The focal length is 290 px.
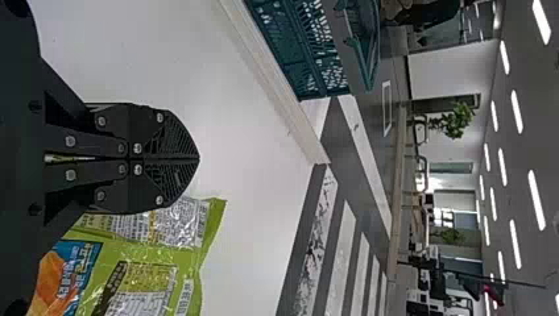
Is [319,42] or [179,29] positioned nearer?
[179,29]

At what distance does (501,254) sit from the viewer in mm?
8374

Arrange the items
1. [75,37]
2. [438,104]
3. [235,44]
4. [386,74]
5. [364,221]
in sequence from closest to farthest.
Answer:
[75,37] < [235,44] < [364,221] < [386,74] < [438,104]

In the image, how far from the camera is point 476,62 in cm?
855.8

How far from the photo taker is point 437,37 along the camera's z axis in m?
8.498

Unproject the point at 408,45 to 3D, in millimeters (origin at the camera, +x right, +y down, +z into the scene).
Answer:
(3887, -3498, 8925)

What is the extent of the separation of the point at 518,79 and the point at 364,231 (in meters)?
5.866

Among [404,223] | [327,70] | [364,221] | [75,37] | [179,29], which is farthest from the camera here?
[404,223]

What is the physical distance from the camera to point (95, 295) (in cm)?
24.9

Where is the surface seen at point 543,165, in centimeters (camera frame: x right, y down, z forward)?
(489.1, 16.1, 534.6)

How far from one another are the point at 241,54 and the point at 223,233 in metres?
0.278

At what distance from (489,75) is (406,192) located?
5.015 meters

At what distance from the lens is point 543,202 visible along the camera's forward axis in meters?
5.284

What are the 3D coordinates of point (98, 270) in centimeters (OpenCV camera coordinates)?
(-16.5, 10.1, 25.1)

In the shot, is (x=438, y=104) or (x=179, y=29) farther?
(x=438, y=104)

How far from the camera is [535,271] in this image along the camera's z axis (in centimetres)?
571.1

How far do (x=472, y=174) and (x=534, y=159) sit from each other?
15.117ft

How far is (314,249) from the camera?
2.555 m

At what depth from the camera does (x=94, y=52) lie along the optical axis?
10.26 inches

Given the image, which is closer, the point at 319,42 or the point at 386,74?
the point at 319,42

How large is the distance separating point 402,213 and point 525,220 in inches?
100.36

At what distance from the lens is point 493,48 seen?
8149 mm

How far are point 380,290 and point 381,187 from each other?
1.856 meters
